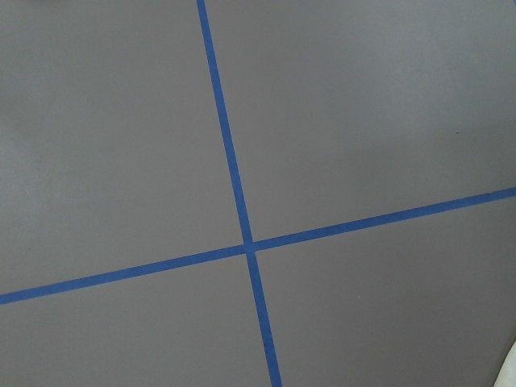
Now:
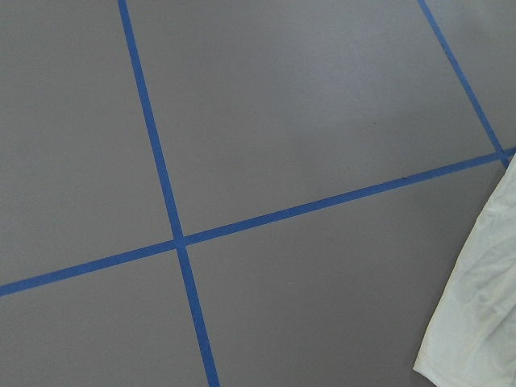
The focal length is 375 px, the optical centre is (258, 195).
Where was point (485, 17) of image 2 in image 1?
out of view
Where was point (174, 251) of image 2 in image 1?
[243, 256]
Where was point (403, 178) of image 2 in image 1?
[487, 194]
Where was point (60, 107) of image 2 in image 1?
[139, 108]
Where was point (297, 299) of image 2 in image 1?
[365, 314]
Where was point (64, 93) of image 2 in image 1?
[143, 94]
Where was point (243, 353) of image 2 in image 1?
[308, 364]
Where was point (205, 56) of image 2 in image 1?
[280, 58]
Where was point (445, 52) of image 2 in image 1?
out of view
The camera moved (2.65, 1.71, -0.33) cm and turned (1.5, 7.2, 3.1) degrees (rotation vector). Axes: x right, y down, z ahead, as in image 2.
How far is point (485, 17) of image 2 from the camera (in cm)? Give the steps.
Match in image 1: out of view, so can't triangulate
Estimated depth: about 52.9 cm
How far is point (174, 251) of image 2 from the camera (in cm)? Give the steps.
Match in image 1: (243, 256)
Lens distortion: small
With the camera's turn undone = (243, 256) rotated by (-1.5, -7.2, -3.1) degrees = (199, 269)
Shift in x = 199 - 174 = 25 px
Pixels from centre = 199 - 258 = -59 px
Depth = (focal length * move right - pixels from centre * move ahead) / shift = (375 * 2.65 - (-59) * (-0.33)) / 25 = (993.75 - 19.47) / 25 = 974.28 / 25 = 39.0 cm
